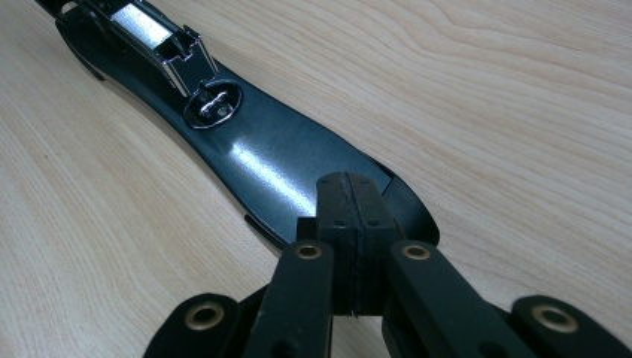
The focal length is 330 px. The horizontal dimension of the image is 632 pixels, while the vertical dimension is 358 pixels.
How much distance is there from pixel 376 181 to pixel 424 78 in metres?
0.079

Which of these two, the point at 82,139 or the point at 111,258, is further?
the point at 82,139

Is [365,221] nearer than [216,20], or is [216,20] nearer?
[365,221]

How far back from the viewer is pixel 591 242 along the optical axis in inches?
4.50

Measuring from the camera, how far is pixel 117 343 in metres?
0.117

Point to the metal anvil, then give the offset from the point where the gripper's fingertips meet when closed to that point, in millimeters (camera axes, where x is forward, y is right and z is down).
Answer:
(215, 105), offset (32, -53, -39)

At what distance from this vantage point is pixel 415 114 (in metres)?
0.149

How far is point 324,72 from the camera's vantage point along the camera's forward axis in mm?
168

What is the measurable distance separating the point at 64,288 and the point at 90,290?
0.012m

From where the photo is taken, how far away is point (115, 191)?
14.9 centimetres

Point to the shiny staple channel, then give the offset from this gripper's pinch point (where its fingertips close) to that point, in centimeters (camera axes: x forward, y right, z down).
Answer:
(152, 35), offset (2.0, -7.6, -6.5)

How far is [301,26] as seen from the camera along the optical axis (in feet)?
0.615

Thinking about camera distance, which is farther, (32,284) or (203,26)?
(203,26)

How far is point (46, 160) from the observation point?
0.163 metres

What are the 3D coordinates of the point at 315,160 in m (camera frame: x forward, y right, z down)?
(0.118, 0.000, -0.007)

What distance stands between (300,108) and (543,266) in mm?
118

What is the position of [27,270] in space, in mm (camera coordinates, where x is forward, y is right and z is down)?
(135, -121, 39)

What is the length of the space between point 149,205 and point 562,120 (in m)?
0.184

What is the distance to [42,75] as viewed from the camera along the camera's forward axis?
195 millimetres
